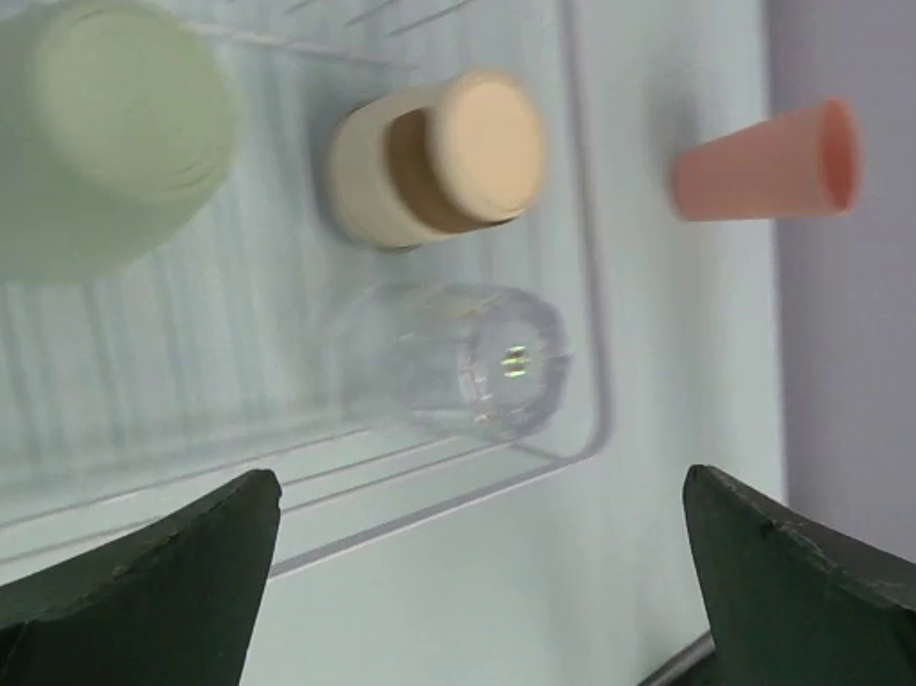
Operator: A robot ignoring depth compares the image sizes of the tan-topped cup at (x=436, y=161) and the green cup at (x=75, y=134). Would it underestimate or overestimate the true size of the green cup at (x=75, y=134) relative to the tan-topped cup at (x=436, y=161)?
Robot: overestimate
Operator: Counting pixel columns from the left edge, does the tan-topped cup at (x=436, y=161) sit in a lower-numbered column than the green cup at (x=75, y=134)?
Robot: no
Operator: To tap the green cup at (x=75, y=134) on the edge farthest from the gripper, which edge should the gripper aim for, right or left as seen by the camera?
Robot: left
Operator: Under the rule 'ignore the tan-topped cup at (x=436, y=161) unless it is the nearer of it and the green cup at (x=75, y=134) to the lens', is the tan-topped cup at (x=436, y=161) ignored?
Robot: yes
